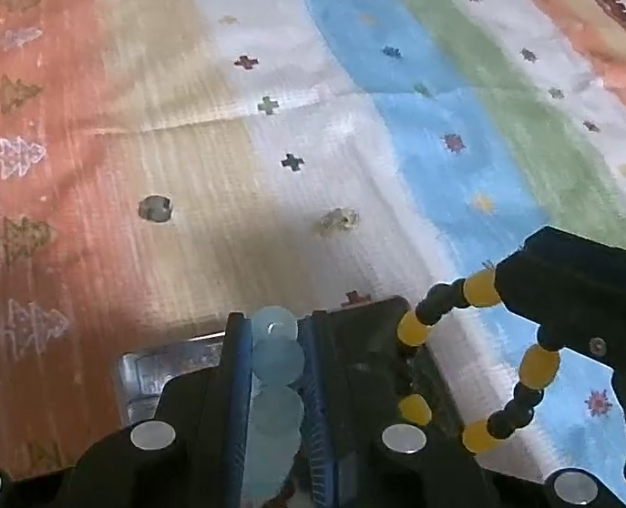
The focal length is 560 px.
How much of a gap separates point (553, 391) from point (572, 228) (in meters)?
0.152

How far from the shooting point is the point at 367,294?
34.3cm

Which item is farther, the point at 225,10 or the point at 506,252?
the point at 225,10

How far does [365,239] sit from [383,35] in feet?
0.803

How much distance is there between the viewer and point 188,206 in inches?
13.88

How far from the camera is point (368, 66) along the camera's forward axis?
0.472 m

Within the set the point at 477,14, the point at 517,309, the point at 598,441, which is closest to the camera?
the point at 517,309

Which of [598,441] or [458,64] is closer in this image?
[598,441]

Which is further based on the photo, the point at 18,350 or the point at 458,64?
the point at 458,64

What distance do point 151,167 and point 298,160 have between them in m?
0.103

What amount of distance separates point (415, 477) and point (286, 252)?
0.925ft

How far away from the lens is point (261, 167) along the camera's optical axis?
383 mm

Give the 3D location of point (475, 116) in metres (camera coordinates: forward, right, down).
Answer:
(0.469, 0.144, -0.119)

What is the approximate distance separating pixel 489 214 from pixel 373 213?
95mm

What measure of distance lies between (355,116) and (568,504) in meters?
0.391

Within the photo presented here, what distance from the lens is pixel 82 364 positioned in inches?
10.79

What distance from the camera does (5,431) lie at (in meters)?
0.238

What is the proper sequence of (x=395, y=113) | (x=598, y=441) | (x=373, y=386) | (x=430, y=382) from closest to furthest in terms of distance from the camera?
(x=373, y=386) < (x=430, y=382) < (x=598, y=441) < (x=395, y=113)

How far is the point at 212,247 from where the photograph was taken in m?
0.341

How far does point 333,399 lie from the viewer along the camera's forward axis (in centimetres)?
9.2

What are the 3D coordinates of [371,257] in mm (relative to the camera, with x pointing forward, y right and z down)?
(361, 38, 2)

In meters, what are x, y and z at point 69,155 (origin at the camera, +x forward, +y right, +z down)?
(0.350, -0.164, -0.065)

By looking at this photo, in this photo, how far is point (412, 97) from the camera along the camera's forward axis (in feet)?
1.508
